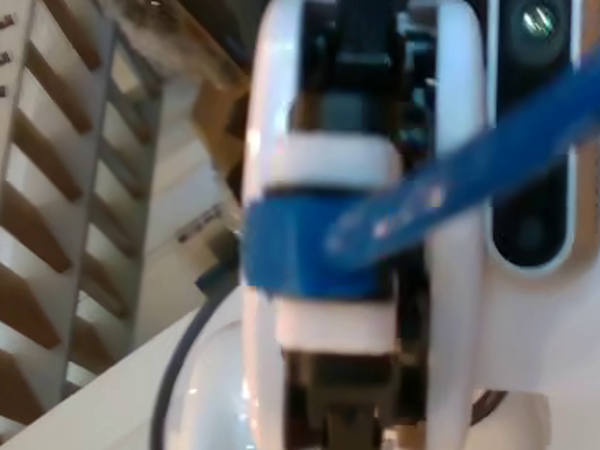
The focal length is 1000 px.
(1) Checking: how far is pixel x=594, y=434 from my camera right now?
[1] 313 cm [2] 209 cm [3] 139 cm [4] 93 cm
Solution: [3] 139 cm
(2) Taking depth into account, what's the distance between pixel x=589, y=421 and pixel x=594, y=434?
[1] 4 cm [2] 8 cm [3] 2 cm [4] 17 cm
Solution: [3] 2 cm
(3) Depth of pixel x=589, y=421 from the viewer?
[1] 70 cm [2] 140 cm [3] 279 cm
Solution: [2] 140 cm
(4) What distance separates pixel x=99, y=436 from pixel x=127, y=442?
[1] 4 cm [2] 2 cm
Solution: [1] 4 cm
